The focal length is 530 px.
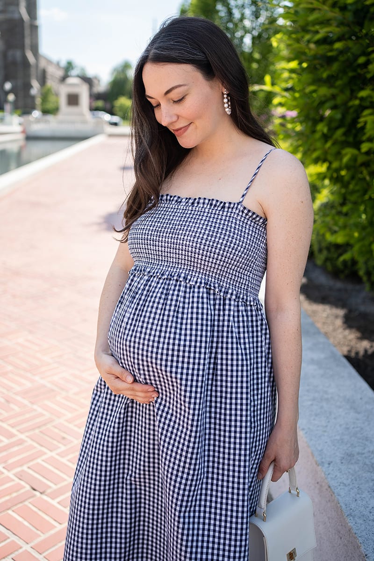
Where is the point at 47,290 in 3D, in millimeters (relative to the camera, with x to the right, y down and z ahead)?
(-1612, 116, 6176)

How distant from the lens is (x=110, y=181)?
14.8m

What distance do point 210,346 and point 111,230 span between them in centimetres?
779

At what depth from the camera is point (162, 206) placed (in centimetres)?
178

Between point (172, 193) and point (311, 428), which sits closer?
point (172, 193)

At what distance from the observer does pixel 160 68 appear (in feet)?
5.39

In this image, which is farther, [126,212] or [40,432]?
[40,432]

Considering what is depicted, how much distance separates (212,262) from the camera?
5.31 ft

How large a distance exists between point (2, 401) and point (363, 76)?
310 cm

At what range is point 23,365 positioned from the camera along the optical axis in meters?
4.25

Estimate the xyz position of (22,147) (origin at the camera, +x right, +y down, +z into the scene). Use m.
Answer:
(-8.03, -6.51, 26.06)

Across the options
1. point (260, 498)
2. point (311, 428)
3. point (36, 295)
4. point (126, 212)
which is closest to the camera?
point (260, 498)

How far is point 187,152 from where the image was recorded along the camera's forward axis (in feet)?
6.41

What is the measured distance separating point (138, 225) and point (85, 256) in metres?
6.05

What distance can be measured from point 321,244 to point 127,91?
7591 cm

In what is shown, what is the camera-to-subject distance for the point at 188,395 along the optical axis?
5.09 feet

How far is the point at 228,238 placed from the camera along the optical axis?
1607mm

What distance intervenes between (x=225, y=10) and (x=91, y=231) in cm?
884

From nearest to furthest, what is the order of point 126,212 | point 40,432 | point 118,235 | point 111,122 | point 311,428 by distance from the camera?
point 126,212, point 311,428, point 40,432, point 118,235, point 111,122

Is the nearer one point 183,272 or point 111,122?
point 183,272

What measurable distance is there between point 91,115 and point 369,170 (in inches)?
2013

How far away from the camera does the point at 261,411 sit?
1.65 meters

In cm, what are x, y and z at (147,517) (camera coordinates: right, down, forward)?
(-13, 77, 175)
